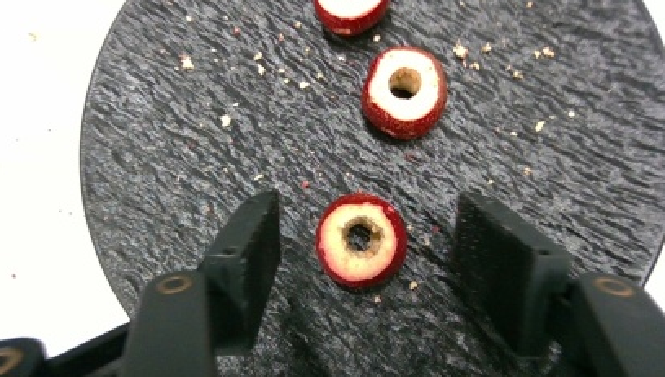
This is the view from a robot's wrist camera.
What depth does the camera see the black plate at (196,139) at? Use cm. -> 14.4 centimetres
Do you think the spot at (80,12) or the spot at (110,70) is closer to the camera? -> the spot at (110,70)
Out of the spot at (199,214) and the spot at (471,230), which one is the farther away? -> the spot at (199,214)
